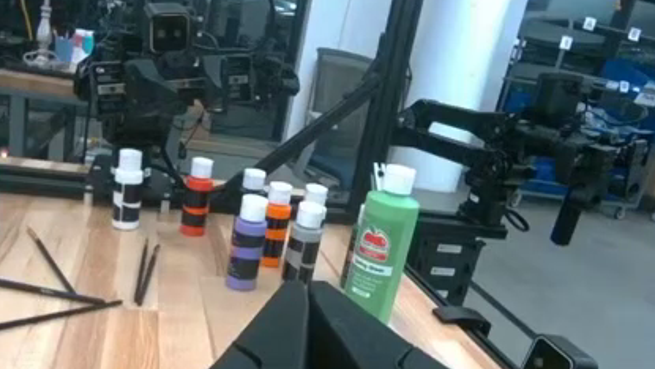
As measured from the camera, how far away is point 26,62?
1.93 meters

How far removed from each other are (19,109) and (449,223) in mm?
1623

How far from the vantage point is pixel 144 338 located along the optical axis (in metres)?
0.41

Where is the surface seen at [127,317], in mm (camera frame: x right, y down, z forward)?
(-180, 119, 436)

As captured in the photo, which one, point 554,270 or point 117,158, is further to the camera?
point 554,270

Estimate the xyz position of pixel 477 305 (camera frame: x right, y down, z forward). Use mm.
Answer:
(786, 643, 2782)

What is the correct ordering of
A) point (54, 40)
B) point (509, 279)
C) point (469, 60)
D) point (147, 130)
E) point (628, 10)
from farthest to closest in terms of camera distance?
point (628, 10)
point (469, 60)
point (509, 279)
point (54, 40)
point (147, 130)

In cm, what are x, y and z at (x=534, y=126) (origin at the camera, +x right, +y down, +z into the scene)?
(32.0, -8.9, 84.6)

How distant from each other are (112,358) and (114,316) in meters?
0.06

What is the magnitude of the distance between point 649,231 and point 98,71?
583.7cm

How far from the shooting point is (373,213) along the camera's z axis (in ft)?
1.56

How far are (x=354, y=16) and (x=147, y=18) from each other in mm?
4449

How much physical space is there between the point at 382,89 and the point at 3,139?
7.163ft

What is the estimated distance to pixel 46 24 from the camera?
1.97 metres

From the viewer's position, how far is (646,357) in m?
2.56

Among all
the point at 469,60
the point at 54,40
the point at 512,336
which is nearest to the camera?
the point at 54,40

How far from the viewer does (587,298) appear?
10.413ft

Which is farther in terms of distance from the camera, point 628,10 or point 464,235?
point 628,10

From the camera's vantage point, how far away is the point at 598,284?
343.7 centimetres

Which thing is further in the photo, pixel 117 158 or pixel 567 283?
pixel 567 283

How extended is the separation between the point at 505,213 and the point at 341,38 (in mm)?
4135

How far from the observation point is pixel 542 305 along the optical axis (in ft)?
9.56

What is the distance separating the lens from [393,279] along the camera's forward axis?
19.29 inches
